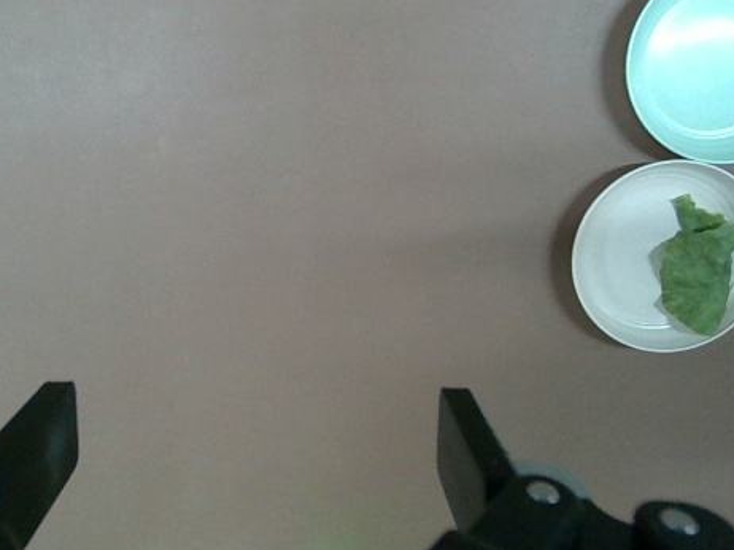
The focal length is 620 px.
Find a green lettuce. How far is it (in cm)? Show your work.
Pixel: (696, 253)
Opposite edges: (681, 322), (709, 211)
Size in pixels = sqrt((709 - 681)^2 + (322 - 211)^2) = 114 px
Real size ≈ 11.7 cm
Distance = focal length * real size / size in pixels = 620 * 11.7 / 114 = 63.6 cm
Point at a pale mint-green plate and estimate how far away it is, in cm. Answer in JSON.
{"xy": [714, 50], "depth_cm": 59.7}
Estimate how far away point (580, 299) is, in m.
0.62
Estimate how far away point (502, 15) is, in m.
0.60
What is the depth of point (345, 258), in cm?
64.2
